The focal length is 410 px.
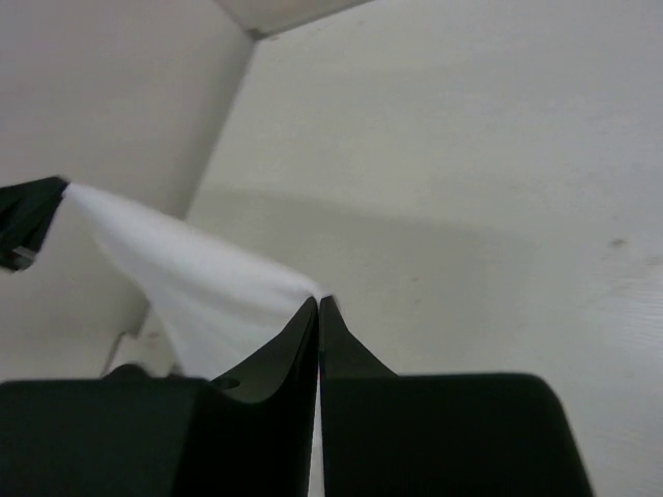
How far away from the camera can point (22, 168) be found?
25.77 inches

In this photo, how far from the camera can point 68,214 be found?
0.71m

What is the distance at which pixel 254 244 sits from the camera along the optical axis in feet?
2.17

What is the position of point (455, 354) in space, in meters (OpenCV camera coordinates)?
(0.124, 0.104, 0.413)

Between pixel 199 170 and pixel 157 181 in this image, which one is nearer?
pixel 157 181

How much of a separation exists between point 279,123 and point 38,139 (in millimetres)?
399

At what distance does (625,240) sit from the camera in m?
0.36

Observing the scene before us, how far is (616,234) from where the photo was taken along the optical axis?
0.37 meters

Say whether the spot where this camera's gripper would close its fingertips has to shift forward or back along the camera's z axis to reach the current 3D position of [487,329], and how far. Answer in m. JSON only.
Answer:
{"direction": "forward", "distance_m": 0.254}

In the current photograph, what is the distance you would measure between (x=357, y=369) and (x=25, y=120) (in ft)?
2.60

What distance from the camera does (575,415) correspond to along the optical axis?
1.107 ft

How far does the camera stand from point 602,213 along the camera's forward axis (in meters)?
0.38

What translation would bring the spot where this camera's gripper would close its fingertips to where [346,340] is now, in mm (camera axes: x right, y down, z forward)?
(8, 3, -47)

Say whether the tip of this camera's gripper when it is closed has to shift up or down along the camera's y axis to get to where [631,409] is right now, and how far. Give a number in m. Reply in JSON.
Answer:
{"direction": "down", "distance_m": 0.105}

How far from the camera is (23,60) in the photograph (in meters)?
0.64

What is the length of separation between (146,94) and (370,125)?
1.570 feet

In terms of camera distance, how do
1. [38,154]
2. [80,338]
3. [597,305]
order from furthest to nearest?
1. [80,338]
2. [38,154]
3. [597,305]

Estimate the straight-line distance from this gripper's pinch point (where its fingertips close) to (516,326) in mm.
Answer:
305

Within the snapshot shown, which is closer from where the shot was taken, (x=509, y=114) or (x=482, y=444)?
(x=482, y=444)

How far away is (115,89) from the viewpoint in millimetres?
749

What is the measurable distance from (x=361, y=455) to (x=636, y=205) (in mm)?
435

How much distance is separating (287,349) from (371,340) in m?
0.39

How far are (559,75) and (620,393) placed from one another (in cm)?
33.9

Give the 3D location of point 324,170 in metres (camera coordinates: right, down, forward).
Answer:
(-0.013, -0.125, 0.625)

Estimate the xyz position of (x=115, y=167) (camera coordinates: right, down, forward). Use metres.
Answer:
(-0.412, -0.161, 0.764)

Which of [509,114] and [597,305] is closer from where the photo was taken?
[597,305]

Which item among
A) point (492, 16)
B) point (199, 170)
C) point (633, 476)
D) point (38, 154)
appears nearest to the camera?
point (633, 476)
